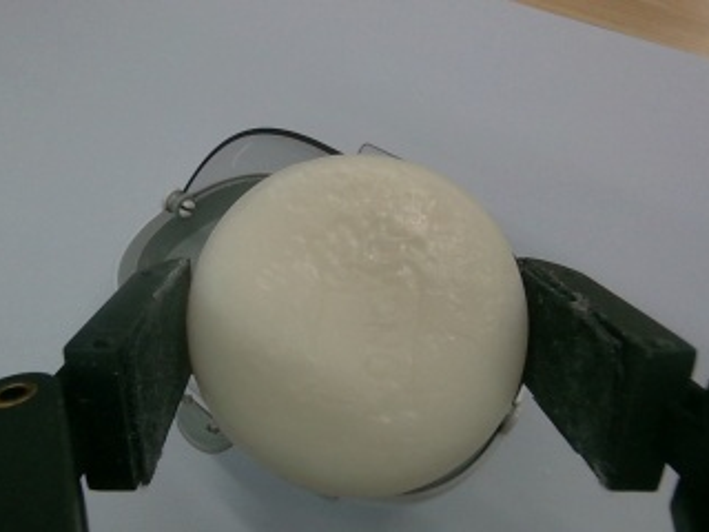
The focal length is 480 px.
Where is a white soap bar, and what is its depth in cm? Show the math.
Position in the image: (357, 322)
Edge pixels: (189, 326), (526, 326)
Size in the image = 526 − 189 = 337 px
Real size ≈ 6.1 cm
Depth = focal length × real size ÷ size in the image = 480 × 6.1 ÷ 337 = 8.7 cm
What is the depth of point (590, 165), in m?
0.211
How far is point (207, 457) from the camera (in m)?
0.175
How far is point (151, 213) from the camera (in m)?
0.229
